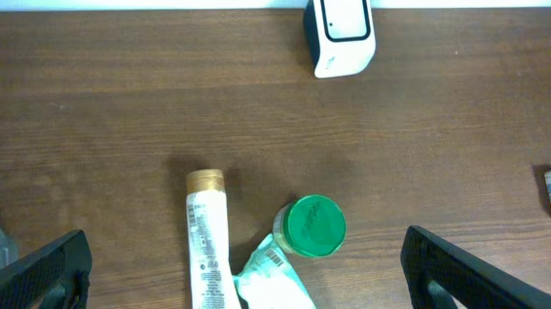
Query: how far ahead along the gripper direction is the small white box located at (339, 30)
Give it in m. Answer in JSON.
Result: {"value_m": 0.407}
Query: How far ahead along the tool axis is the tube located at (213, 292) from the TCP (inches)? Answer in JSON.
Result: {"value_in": 6.5}
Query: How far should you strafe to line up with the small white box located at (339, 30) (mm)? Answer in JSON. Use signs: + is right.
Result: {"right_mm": 130}
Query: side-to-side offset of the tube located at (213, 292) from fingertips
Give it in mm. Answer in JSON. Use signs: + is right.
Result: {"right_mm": -39}
